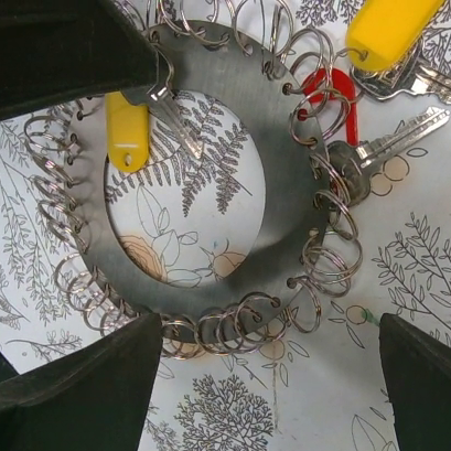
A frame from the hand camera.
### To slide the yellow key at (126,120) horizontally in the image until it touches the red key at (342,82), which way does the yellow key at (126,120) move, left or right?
right

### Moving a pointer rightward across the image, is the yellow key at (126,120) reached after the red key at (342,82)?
no

